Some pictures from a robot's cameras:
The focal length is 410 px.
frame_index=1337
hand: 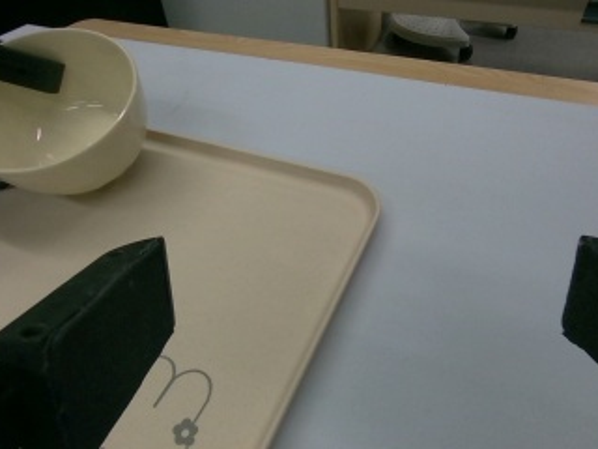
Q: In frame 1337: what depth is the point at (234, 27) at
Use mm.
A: 1591 mm
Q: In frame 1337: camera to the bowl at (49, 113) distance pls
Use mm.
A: 342 mm
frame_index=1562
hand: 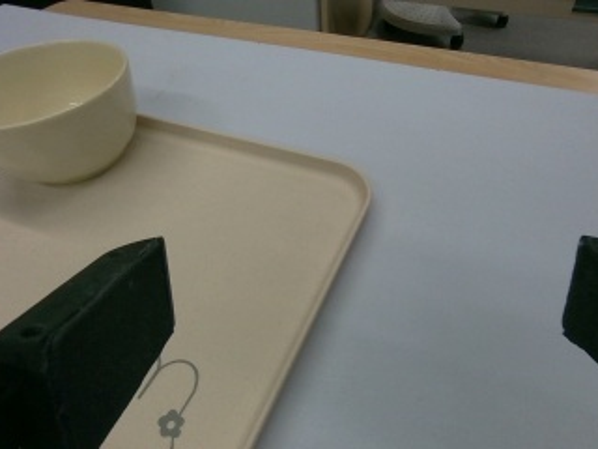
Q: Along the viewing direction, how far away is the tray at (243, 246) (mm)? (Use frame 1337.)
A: 267 mm
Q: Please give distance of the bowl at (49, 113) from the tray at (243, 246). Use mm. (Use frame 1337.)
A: 209 mm
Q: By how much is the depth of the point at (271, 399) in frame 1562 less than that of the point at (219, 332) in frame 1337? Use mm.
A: 44 mm
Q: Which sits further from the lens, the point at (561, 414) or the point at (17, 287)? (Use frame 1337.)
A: The point at (17, 287)
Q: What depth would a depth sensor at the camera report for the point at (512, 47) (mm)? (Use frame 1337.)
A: 1704 mm
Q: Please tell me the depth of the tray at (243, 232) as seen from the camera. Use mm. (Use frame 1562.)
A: 260 mm
